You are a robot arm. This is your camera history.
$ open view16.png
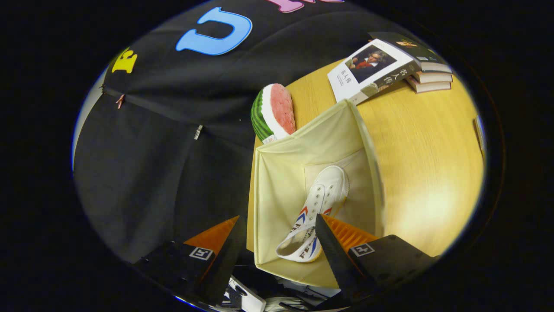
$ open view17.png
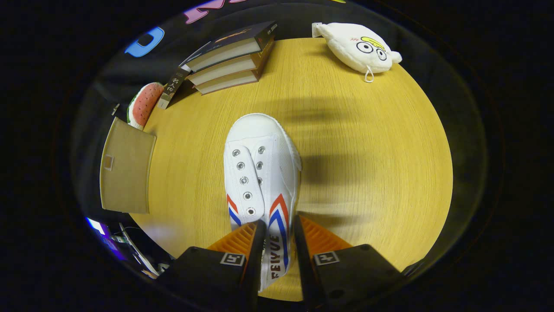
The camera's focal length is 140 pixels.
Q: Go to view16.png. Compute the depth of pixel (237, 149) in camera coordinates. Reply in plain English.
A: 1070 millimeters.
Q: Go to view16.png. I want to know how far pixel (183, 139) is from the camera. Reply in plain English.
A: Somewhere near 796 millimeters.
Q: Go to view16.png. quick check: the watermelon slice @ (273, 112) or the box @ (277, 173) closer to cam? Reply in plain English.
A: The box is closer.
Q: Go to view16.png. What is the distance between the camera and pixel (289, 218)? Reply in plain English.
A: It's about 299 millimeters away.
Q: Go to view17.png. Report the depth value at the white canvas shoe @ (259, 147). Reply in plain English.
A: Approximately 147 millimeters.
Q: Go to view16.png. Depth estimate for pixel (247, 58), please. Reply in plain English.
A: About 479 millimeters.
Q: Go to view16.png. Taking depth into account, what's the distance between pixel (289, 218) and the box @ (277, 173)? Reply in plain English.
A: Straight line: 120 millimeters.
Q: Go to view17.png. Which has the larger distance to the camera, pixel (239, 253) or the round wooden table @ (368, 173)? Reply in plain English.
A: The round wooden table @ (368, 173), it's more distant.
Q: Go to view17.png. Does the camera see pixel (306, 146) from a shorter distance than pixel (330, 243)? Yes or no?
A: No
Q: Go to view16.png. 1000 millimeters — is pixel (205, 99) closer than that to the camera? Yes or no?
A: Yes
